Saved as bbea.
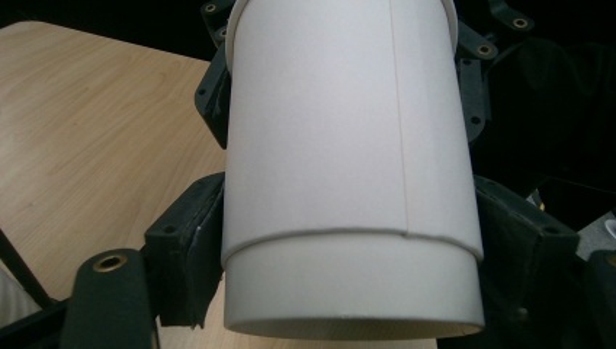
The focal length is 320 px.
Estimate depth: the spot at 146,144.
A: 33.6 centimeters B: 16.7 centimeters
A
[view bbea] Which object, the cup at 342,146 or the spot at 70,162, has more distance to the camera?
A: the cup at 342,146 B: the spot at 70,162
B
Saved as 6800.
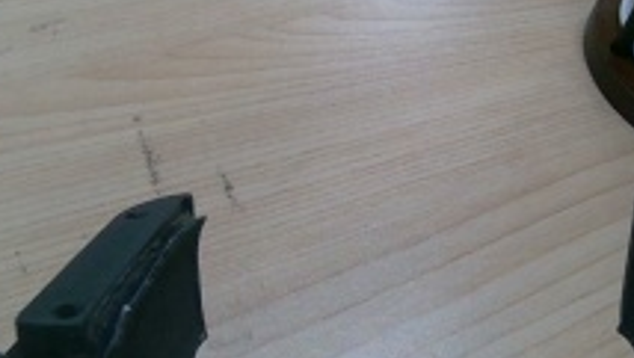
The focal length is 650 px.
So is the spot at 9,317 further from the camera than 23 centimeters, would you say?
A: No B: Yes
A
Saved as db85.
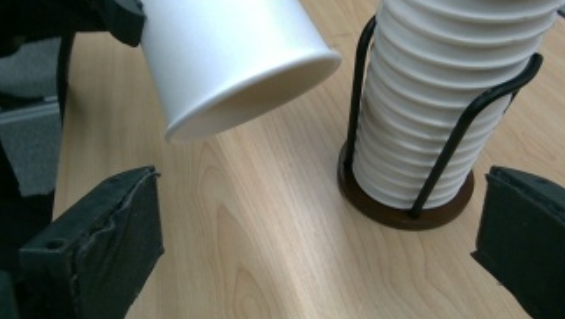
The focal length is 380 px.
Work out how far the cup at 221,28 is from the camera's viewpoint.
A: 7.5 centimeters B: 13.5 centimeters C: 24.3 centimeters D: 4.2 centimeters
B
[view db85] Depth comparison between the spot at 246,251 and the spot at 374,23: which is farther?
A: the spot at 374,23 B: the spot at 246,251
B
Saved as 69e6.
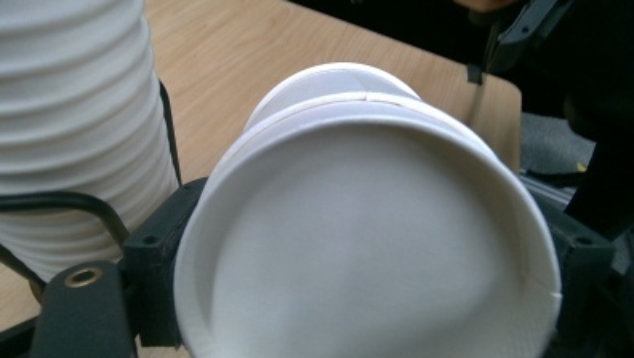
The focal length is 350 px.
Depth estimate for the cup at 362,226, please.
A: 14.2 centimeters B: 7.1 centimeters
B
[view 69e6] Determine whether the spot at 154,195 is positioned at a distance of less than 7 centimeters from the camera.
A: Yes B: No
B
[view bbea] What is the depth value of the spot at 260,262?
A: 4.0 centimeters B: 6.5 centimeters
B
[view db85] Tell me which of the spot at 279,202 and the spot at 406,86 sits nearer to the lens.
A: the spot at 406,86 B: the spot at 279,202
A
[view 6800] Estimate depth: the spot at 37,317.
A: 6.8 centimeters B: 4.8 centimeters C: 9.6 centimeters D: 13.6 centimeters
A
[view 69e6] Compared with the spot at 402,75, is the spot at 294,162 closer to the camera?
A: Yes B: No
A
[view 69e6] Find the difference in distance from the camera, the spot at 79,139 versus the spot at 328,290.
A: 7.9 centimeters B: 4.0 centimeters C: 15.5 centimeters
B
